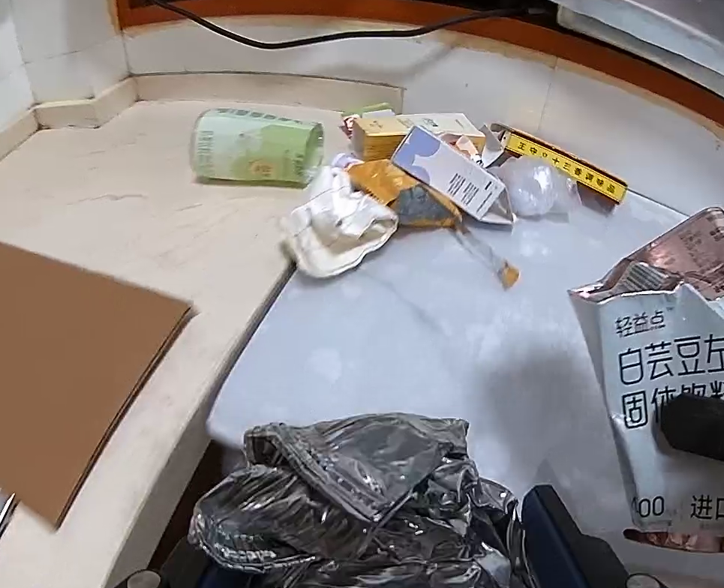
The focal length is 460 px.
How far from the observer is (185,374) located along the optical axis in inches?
10.46

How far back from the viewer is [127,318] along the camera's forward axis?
0.937 feet

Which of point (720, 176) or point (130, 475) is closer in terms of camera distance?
point (130, 475)

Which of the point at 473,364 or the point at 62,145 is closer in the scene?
the point at 473,364

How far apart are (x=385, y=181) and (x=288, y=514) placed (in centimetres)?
28.4

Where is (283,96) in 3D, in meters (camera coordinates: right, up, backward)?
(-0.097, 0.246, -0.531)

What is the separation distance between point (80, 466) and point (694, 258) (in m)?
0.309

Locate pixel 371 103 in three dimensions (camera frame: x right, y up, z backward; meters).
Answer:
(0.008, 0.221, -0.503)

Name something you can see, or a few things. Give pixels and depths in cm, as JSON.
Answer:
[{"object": "crumpled silver foil wrapper", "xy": [368, 528], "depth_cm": 8.2}, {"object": "long yellow box", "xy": [563, 166], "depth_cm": 39.6}, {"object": "green cup", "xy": [256, 148], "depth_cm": 36.8}, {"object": "white-and-blue carton", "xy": [451, 175], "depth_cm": 34.7}, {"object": "crumpled white wrapper", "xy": [337, 227], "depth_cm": 30.9}]

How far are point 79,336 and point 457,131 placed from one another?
0.355m

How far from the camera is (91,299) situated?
300 mm

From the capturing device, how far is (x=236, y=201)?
39.1 cm

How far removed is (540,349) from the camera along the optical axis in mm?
288

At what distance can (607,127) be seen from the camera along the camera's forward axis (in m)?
0.412

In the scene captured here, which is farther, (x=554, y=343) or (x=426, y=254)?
(x=426, y=254)

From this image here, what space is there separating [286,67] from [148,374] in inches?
15.83

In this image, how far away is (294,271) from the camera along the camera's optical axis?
0.339 m

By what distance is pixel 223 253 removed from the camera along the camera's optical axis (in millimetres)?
343
